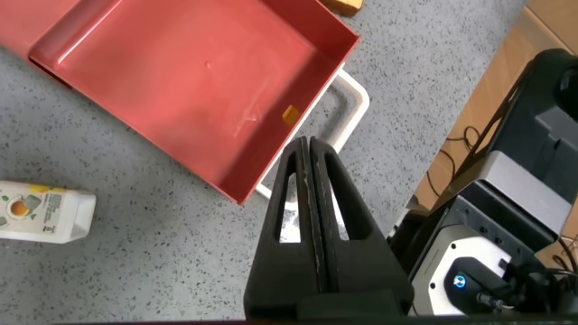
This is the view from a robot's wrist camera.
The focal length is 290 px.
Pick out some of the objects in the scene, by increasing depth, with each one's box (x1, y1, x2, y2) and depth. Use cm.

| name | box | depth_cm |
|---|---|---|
| white bottle | [0, 181, 96, 244] | 21.5 |
| small orange piece | [283, 105, 301, 126] | 28.6 |

